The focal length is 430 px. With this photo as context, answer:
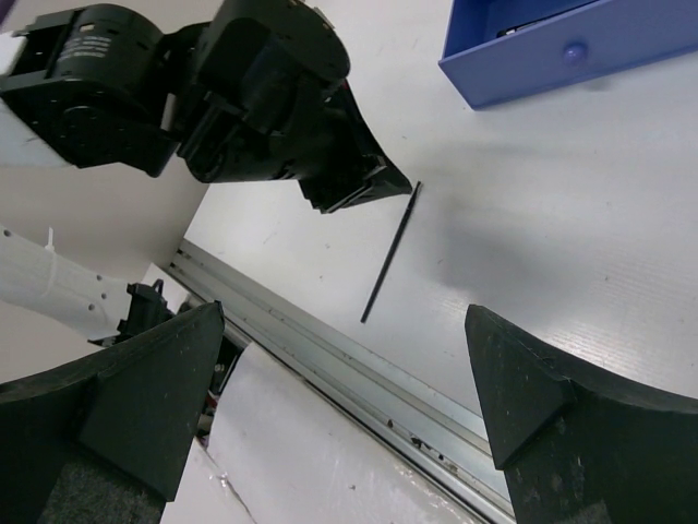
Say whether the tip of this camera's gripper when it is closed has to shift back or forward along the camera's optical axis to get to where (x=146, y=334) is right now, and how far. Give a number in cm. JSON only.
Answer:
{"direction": "back", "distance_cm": 3.9}

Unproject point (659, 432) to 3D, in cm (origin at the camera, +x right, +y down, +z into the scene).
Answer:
(3.8, 2.2, 5.3)

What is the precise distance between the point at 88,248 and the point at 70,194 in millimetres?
97

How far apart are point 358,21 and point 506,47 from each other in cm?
38.6

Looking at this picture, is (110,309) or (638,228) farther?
(110,309)

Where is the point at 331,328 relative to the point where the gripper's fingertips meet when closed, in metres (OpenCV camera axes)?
(-0.026, 0.059, 0.338)

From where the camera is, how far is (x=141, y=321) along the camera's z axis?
0.512 m

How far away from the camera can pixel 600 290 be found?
1.033 feet

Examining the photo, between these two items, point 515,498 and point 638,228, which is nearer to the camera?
point 515,498

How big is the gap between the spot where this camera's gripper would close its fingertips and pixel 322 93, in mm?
137

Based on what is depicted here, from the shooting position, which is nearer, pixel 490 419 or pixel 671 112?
pixel 490 419

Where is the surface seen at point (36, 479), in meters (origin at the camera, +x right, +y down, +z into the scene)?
(-0.050, 0.034, 0.066)

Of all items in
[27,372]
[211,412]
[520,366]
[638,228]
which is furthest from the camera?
[27,372]

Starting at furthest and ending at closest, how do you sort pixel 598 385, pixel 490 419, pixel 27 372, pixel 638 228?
pixel 27 372 > pixel 638 228 > pixel 490 419 > pixel 598 385

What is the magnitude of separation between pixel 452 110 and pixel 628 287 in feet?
0.881

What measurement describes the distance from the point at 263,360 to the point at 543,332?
32.8cm

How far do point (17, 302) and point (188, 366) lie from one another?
0.409 metres

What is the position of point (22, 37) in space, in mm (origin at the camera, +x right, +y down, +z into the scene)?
(-179, -118, 226)

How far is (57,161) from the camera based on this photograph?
0.244 meters

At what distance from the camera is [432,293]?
16.11 inches

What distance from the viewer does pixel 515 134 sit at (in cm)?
41.2

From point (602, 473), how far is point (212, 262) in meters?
0.707

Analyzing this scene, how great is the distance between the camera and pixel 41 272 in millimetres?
415

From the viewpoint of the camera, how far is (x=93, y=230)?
750mm

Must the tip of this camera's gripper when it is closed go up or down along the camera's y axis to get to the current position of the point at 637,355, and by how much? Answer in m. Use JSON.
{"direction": "down", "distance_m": 0.046}

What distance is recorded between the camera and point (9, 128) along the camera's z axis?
0.727 feet

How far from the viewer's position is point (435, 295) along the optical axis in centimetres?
40.6
